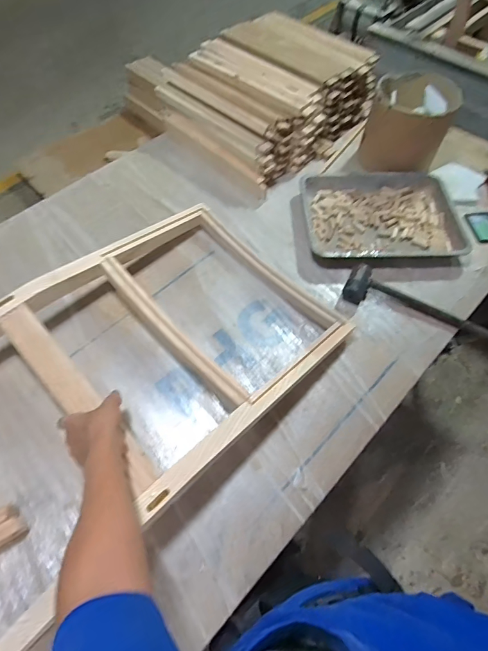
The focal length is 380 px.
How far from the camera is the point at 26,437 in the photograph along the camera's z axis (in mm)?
711

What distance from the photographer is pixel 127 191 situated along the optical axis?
102.1 cm

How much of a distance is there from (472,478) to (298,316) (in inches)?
43.04

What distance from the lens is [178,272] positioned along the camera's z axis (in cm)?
90.0

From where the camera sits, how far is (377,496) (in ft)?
4.42

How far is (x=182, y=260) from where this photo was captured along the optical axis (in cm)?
91.7

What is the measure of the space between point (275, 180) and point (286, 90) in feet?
0.73

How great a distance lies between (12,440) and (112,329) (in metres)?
0.28

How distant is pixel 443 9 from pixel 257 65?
94.0cm

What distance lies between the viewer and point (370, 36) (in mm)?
1441

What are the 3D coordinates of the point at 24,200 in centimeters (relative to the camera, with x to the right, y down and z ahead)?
(-122.0, -69.3, 209.5)

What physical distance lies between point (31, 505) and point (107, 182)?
0.80 metres

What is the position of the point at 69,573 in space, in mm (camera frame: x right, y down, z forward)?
(-165, 233, 355)

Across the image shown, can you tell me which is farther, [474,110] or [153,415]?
[474,110]

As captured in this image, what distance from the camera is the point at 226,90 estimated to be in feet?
3.32

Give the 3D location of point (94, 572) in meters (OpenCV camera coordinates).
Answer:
(-0.139, 0.230, 0.351)

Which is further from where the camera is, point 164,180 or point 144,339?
point 164,180

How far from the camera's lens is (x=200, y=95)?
1.04 metres

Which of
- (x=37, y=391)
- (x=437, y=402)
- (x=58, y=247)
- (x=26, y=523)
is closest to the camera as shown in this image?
(x=26, y=523)

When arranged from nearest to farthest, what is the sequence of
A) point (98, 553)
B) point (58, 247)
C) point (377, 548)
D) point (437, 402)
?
point (98, 553), point (58, 247), point (377, 548), point (437, 402)

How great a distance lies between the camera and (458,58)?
50.45 inches

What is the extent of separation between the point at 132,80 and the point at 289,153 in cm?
170.6

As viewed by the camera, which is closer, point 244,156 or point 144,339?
point 144,339
